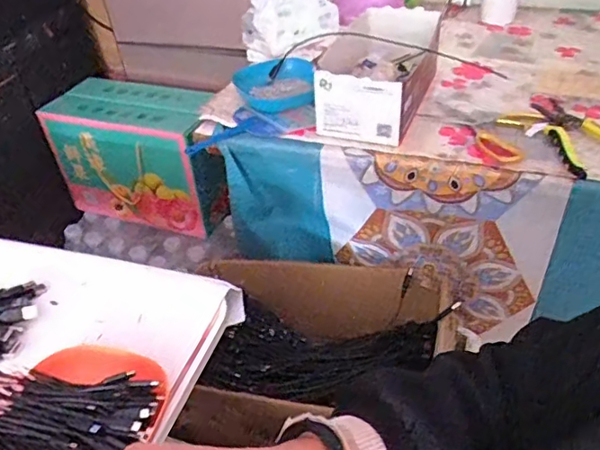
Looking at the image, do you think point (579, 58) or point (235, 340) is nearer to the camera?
point (235, 340)

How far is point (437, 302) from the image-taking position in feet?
2.801

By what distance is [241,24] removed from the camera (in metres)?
0.906

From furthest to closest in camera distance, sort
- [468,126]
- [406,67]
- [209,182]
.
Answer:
[209,182]
[406,67]
[468,126]

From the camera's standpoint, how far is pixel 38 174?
108.4cm

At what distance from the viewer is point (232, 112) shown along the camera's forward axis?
0.810m

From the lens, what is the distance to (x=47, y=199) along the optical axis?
3.620 ft

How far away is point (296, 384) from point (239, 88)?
445 millimetres

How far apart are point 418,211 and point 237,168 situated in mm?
273

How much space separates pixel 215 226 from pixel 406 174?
0.462 meters

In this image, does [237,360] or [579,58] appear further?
[579,58]

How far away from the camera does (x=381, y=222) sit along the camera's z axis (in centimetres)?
79.1

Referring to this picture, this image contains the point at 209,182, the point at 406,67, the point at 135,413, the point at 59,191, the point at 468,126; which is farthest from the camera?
the point at 59,191

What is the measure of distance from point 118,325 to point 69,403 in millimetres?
121

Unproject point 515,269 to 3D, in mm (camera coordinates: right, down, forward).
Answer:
(309, 64, 775)

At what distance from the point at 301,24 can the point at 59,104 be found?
1.571 feet

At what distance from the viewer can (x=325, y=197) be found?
0.782 m

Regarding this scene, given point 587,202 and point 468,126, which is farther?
point 468,126

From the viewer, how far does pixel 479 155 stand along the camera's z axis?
0.700 metres

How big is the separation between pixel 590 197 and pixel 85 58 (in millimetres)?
928

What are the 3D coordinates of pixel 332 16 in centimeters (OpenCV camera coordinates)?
(5.5, -35.4, 93.0)

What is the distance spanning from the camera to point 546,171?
67.1 cm

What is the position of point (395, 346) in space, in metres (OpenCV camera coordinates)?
(0.141, 0.181, 0.806)
